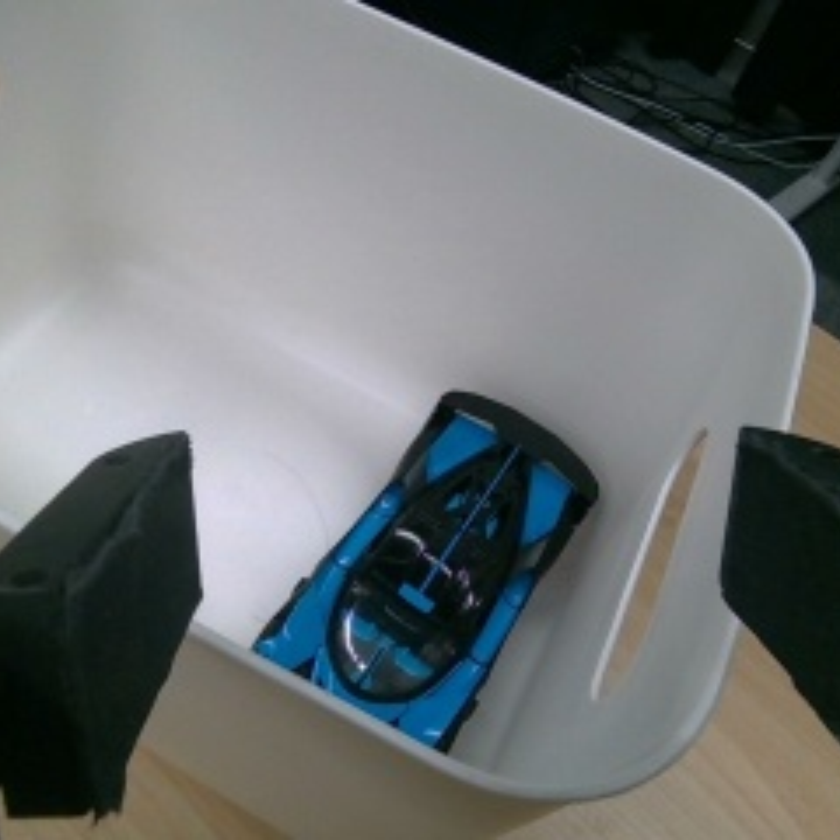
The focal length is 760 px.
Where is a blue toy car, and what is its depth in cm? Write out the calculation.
Position in the image: (390, 624)
Edge pixels: (361, 517), (518, 609)
Apparent span = √((518 - 361)² + (609 - 517)²) = 182 px
Real span ≈ 6.1 cm
Depth = focal length × real span / apparent span = 760 × 6.1 / 182 = 25.5 cm
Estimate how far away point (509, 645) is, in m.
0.27
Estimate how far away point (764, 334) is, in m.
0.20
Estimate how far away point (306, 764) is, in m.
0.13
